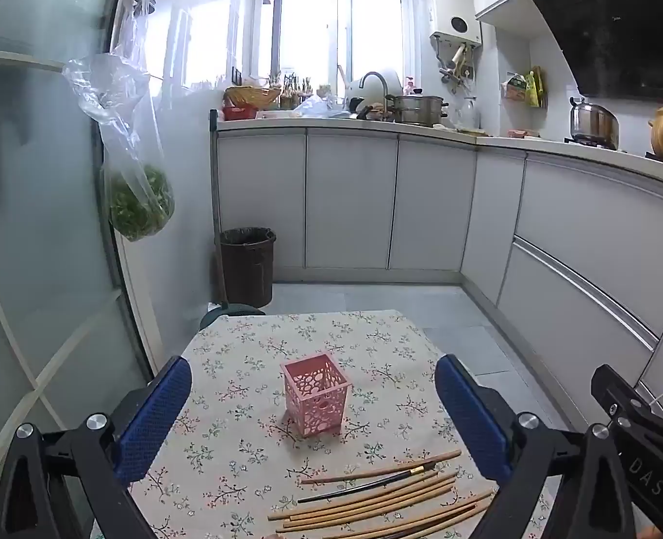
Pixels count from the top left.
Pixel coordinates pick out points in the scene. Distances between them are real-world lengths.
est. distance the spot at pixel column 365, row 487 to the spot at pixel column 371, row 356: 0.284 meters
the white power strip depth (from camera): White power strip not visible
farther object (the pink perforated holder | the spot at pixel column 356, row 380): The spot at pixel column 356, row 380
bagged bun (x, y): No bagged bun in view
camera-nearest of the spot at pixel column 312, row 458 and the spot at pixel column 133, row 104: The spot at pixel column 133, row 104
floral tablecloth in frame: Yes
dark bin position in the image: column 248, row 266
